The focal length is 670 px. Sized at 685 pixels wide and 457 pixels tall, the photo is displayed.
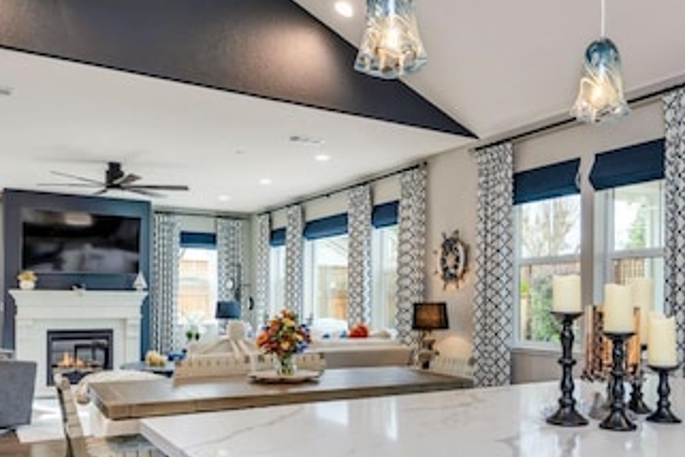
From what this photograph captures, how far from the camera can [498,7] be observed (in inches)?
177

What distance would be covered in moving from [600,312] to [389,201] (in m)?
5.79

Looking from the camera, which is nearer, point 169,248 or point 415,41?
point 415,41

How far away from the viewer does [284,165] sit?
24.2 feet

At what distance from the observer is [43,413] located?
6.95m

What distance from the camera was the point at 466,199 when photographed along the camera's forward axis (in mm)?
6296

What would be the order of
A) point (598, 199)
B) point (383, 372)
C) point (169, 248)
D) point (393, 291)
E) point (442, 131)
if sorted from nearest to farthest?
1. point (383, 372)
2. point (598, 199)
3. point (442, 131)
4. point (393, 291)
5. point (169, 248)

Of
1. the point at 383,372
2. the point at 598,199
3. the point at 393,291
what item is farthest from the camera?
the point at 393,291

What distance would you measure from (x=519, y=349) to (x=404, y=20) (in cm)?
407

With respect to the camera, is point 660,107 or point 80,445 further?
point 660,107

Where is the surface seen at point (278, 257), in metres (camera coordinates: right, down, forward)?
(-0.96, 0.49, 10.48)

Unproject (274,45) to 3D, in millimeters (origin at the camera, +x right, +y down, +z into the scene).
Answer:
(-480, -1309, 5186)

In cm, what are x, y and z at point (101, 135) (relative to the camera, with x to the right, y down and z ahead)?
(-213, -79, 632)

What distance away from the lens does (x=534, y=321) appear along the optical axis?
5.58m

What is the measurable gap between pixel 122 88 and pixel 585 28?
3.13 m

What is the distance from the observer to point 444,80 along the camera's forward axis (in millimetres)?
5517

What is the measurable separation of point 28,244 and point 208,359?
5849mm

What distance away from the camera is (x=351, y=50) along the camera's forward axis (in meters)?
5.52

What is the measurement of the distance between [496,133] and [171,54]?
2734 mm

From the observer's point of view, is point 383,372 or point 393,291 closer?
point 383,372

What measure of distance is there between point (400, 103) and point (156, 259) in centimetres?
568

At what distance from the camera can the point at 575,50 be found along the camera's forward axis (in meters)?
4.48

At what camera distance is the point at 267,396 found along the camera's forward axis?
10.1 ft
